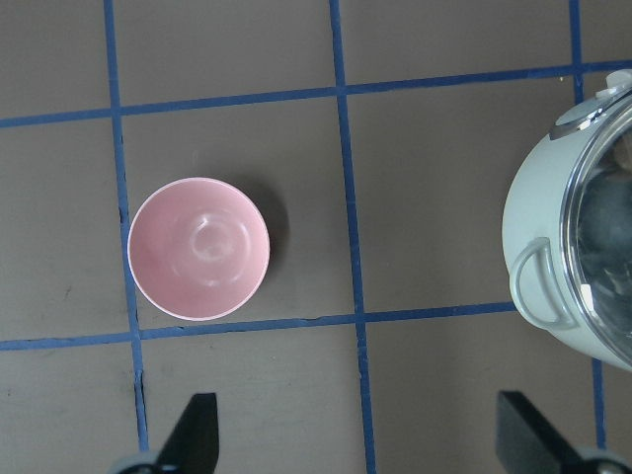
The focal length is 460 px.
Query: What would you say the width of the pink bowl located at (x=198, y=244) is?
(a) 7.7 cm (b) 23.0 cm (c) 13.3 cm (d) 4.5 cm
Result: c
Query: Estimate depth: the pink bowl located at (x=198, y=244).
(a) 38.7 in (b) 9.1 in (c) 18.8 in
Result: c
